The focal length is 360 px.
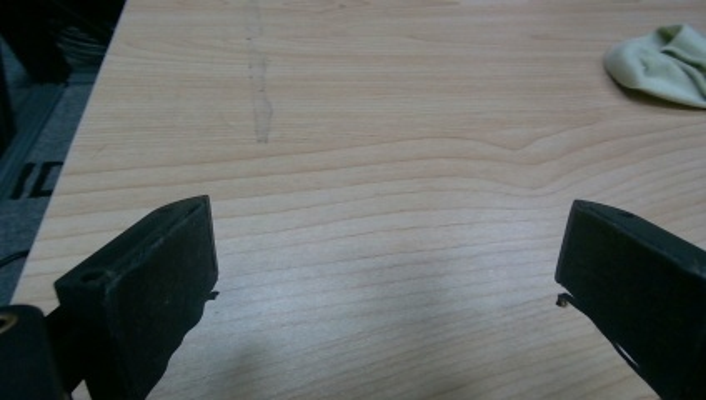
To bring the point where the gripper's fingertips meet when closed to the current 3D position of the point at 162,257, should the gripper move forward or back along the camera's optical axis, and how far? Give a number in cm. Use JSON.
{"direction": "back", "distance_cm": 4.5}

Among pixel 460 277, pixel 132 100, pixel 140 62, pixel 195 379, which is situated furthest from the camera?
pixel 140 62

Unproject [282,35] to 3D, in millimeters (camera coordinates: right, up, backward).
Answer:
(-46, 107, -234)

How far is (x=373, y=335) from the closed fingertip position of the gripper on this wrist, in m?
0.04

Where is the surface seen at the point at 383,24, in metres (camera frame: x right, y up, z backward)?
(0.022, 0.125, -0.256)

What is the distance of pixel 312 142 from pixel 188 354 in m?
0.10

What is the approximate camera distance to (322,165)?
16.3cm

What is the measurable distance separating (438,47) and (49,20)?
1281mm

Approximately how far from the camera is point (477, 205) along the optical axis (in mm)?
155

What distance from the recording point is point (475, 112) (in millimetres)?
197

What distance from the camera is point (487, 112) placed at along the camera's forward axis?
0.649ft

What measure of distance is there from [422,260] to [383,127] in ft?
0.25

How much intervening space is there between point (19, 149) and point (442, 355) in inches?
47.42

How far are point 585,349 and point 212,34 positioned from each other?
0.25 metres

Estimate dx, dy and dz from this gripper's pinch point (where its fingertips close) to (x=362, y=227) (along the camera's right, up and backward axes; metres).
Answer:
(-0.006, -0.003, -0.030)

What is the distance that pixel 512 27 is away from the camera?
0.882 feet

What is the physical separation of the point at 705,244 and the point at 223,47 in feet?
0.86

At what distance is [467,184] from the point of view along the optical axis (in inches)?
6.38

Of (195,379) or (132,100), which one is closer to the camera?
(195,379)

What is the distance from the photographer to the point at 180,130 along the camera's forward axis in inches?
6.71

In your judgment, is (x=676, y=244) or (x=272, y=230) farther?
(x=272, y=230)

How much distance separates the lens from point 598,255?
7.8cm

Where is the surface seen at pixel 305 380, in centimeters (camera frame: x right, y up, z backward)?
(-1.4, -5.3, -10.7)

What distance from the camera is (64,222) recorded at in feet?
0.44

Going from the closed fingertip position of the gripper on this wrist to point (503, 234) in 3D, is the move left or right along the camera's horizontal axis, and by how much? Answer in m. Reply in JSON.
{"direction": "right", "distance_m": 0.051}

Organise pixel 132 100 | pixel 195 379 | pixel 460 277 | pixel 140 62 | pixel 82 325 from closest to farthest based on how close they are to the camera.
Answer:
pixel 82 325 → pixel 195 379 → pixel 460 277 → pixel 132 100 → pixel 140 62

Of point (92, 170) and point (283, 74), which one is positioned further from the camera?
point (283, 74)
